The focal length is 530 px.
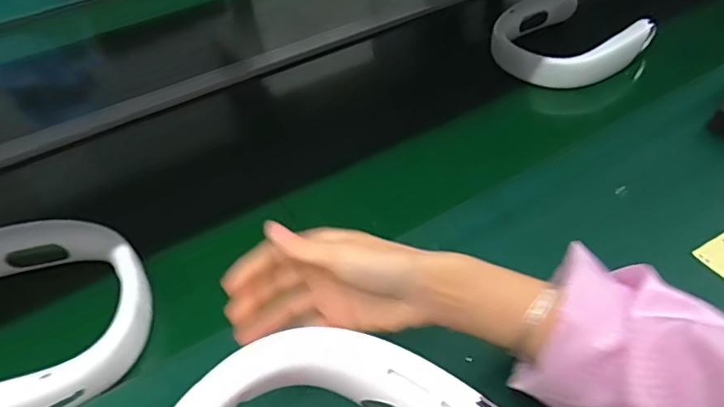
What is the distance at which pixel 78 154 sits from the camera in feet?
7.849

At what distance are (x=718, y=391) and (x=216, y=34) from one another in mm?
1681

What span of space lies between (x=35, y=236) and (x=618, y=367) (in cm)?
54.1

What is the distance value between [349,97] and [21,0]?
51.38 inches

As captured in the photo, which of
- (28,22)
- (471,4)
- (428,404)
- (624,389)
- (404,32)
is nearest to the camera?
(428,404)

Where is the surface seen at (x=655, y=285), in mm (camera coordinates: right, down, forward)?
(196, 55, 349)

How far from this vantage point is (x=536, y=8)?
81.4cm

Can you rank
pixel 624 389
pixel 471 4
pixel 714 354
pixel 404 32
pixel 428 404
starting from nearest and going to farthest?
1. pixel 428 404
2. pixel 714 354
3. pixel 624 389
4. pixel 471 4
5. pixel 404 32

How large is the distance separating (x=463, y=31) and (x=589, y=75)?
1.235 meters

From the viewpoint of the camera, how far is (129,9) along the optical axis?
123.3 centimetres

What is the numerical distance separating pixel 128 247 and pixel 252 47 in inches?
51.92

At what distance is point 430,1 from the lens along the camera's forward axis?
1.857m

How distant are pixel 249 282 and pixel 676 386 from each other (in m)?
0.273

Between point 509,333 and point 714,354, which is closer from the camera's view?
point 714,354

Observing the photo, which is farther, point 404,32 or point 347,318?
point 404,32

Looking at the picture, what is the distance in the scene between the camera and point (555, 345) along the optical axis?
33.8cm

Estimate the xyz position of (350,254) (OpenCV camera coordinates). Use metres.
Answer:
(-0.007, 0.031, 0.325)

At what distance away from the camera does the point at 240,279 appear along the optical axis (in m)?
0.362

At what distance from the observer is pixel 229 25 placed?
1666 mm

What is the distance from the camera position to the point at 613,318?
12.82 inches

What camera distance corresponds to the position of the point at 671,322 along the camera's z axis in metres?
0.308

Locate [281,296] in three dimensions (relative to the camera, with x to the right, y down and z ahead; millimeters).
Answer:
(-57, 67, 377)
